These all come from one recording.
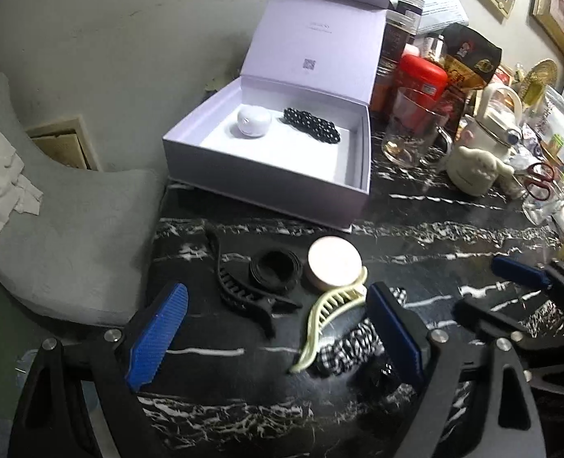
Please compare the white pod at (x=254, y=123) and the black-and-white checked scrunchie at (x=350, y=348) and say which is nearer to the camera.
The black-and-white checked scrunchie
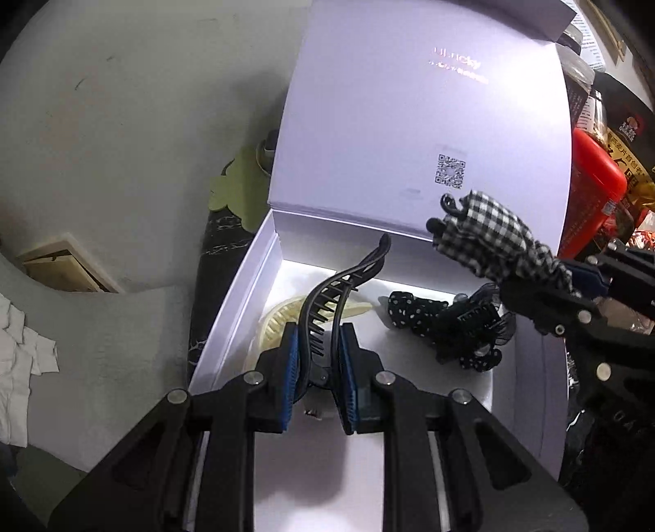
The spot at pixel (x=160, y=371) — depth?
Approx. 0.400 m
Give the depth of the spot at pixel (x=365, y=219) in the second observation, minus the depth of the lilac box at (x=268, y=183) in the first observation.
-0.092 m
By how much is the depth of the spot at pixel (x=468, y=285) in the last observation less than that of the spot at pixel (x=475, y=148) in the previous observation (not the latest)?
0.111 m
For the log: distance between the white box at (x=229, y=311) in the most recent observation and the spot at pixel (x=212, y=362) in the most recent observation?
Approx. 0.030 m
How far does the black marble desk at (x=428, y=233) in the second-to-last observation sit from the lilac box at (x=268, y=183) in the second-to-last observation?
Approx. 0.213 m
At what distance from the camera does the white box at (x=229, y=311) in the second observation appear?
Approx. 0.129 m
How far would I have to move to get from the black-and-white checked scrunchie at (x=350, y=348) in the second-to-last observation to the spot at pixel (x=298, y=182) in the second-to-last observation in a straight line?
Approx. 0.155 m
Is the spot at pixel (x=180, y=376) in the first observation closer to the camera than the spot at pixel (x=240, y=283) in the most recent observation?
Nope
